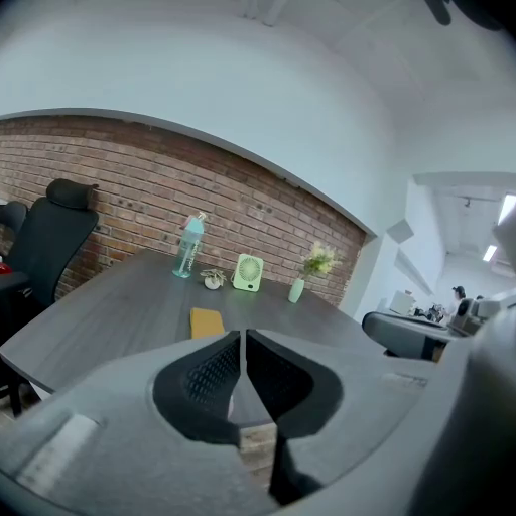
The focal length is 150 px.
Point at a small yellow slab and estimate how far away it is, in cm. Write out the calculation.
Position in the image: (206, 321)
Edges: (190, 323), (223, 323)
Size in the image = 223 - 190 = 33 px
Real size ≈ 7.9 cm
Distance = focal length × real size / size in the image = 150 × 7.9 / 33 = 35.9 cm
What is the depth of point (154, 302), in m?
0.364
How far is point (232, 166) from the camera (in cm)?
81.4
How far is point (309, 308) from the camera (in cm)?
73.3
